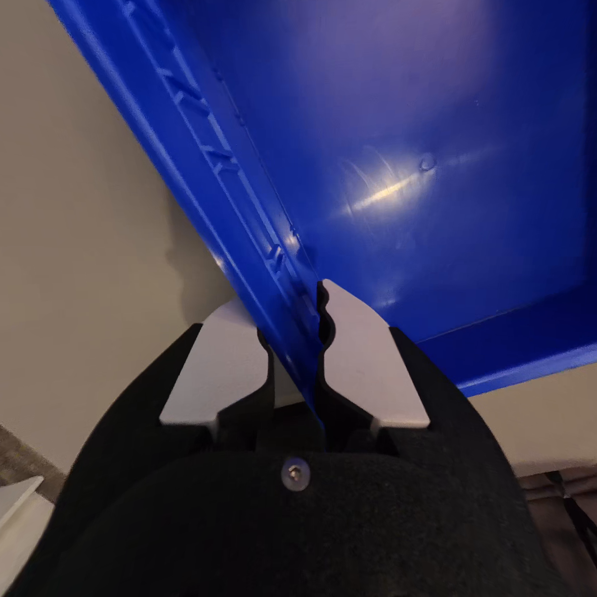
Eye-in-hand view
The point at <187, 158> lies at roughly 79mm from the camera.
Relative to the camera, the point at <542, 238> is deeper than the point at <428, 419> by 108mm.
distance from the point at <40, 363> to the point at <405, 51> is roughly 370mm
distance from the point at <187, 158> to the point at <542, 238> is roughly 223mm
